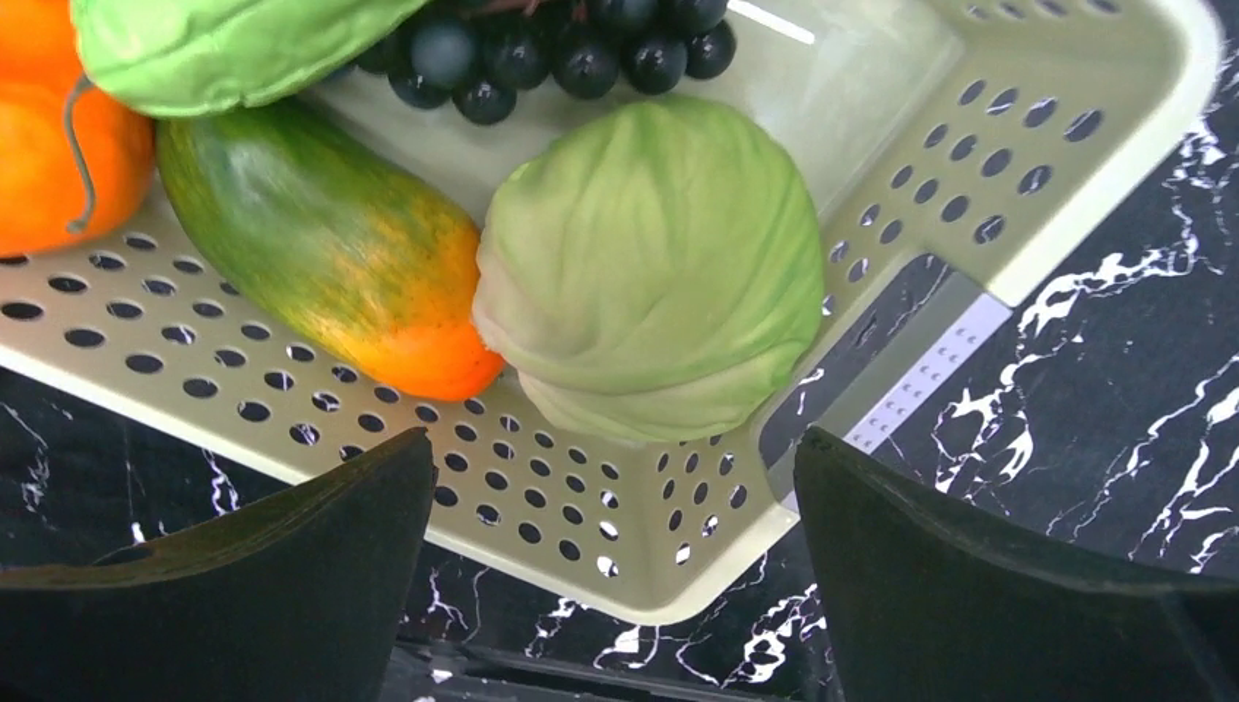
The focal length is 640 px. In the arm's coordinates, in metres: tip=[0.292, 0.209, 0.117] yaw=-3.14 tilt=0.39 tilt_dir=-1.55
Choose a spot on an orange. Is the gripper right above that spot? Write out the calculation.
Orange: at (59, 146)
Where the gripper would land: (612, 401)
Gap right in the picture ≈ -0.127 m
Gap up in the picture ≈ 0.062 m
Picture right, in the arm's axes = (cos(yaw), sin(yaw)) = (cos(-3.14), sin(-3.14)) = (-1.000, -0.002)
Picture up, in the arm's axes = (-sin(yaw), cos(yaw)) = (0.002, -1.000)
Move = gap right * picture right + gap up * picture up = -0.127 * (-1.000, -0.002) + 0.062 * (0.002, -1.000) = (0.127, -0.062) m
Target = tip + move = (0.292, 0.209) + (0.127, -0.062) = (0.419, 0.147) m
Length of the move = sqrt(0.127^2 + (-0.062)^2) = 0.141 m
Lined up (within 0.02 m)? 0.141 >= 0.02, so no
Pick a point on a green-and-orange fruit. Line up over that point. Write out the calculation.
Green-and-orange fruit: at (336, 249)
Where the gripper would land: (612, 401)
Gap right in the picture ≈ -0.075 m
Gap up in the picture ≈ 0.032 m
Picture right, in the arm's axes = (cos(yaw), sin(yaw)) = (cos(-3.14), sin(-3.14)) = (-1.000, -0.002)
Picture up, in the arm's axes = (-sin(yaw), cos(yaw)) = (0.002, -1.000)
Move = gap right * picture right + gap up * picture up = -0.075 * (-1.000, -0.002) + 0.032 * (0.002, -1.000) = (0.075, -0.032) m
Target = tip + move = (0.292, 0.209) + (0.075, -0.032) = (0.367, 0.177) m
Length of the move = sqrt(0.075^2 + (-0.032)^2) = 0.082 m
Already lined up (within 0.02 m)? 0.082 >= 0.02, so no
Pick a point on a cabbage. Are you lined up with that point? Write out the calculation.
Cabbage: at (658, 262)
Where the gripper would land: (612, 401)
Gap right in the picture ≈ 0.011 m
Gap up in the picture ≈ 0.036 m
Picture right, in the arm's axes = (cos(yaw), sin(yaw)) = (cos(-3.14), sin(-3.14)) = (-1.000, -0.002)
Picture up, in the arm's axes = (-sin(yaw), cos(yaw)) = (0.002, -1.000)
Move = gap right * picture right + gap up * picture up = 0.011 * (-1.000, -0.002) + 0.036 * (0.002, -1.000) = (-0.011, -0.036) m
Target = tip + move = (0.292, 0.209) + (-0.011, -0.036) = (0.281, 0.173) m
Length of the move = sqrt((-0.011)^2 + (-0.036)^2) = 0.038 m
Lined up (within 0.02 m)? 0.038 >= 0.02, so no
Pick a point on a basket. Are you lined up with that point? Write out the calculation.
Basket: at (1052, 220)
Where the gripper would land: (612, 401)
Gap right in the picture ≈ 0.102 m
Gap up in the picture ≈ 0.047 m
Picture right, in the arm's axes = (cos(yaw), sin(yaw)) = (cos(-3.14), sin(-3.14)) = (-1.000, -0.002)
Picture up, in the arm's axes = (-sin(yaw), cos(yaw)) = (0.002, -1.000)
Move = gap right * picture right + gap up * picture up = 0.102 * (-1.000, -0.002) + 0.047 * (0.002, -1.000) = (-0.102, -0.047) m
Target = tip + move = (0.292, 0.209) + (-0.102, -0.047) = (0.190, 0.162) m
Length of the move = sqrt((-0.102)^2 + (-0.047)^2) = 0.112 m
Lined up (within 0.02 m)? 0.112 >= 0.02, so no
